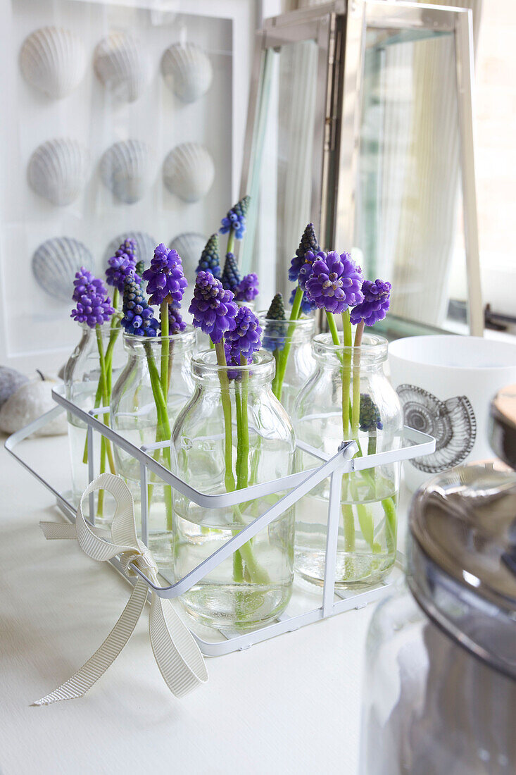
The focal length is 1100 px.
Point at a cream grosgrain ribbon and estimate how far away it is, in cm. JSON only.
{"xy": [161, 614], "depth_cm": 45.3}
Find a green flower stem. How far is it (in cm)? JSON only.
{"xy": [345, 433], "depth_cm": 48.5}
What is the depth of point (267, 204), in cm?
94.7
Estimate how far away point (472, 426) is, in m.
0.570
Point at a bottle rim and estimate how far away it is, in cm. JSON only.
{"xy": [215, 369], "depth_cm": 45.0}
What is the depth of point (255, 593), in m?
0.472
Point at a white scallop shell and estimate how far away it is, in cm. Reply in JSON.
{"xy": [53, 60], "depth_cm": 92.2}
